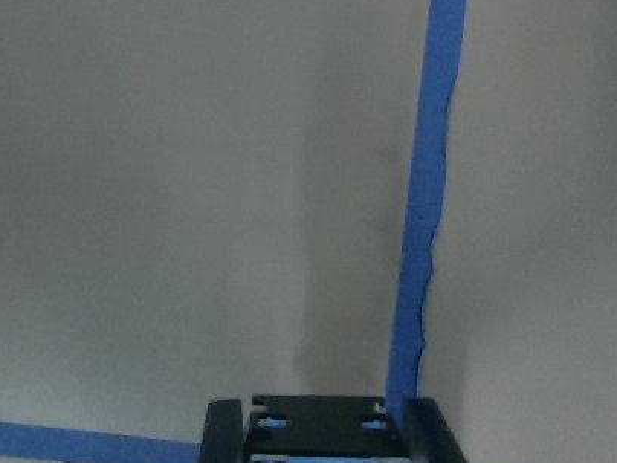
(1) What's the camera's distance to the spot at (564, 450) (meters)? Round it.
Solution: It's roughly 0.21 meters from the lens.
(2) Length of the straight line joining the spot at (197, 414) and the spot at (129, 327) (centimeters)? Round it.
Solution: Close to 3 centimeters.
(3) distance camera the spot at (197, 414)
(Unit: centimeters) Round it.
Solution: 21 centimeters or so.
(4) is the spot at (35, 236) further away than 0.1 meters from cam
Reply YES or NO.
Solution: YES
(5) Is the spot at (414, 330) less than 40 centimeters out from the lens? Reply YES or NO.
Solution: YES
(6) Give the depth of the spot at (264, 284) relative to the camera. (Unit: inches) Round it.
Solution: It's 8 inches away.
